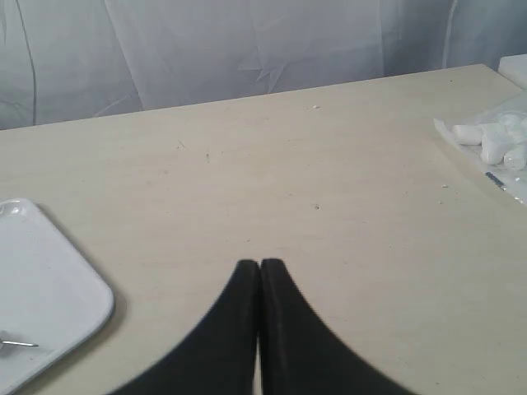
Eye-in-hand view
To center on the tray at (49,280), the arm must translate left.
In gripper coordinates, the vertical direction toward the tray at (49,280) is down.
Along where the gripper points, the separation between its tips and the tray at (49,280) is 21.8cm.
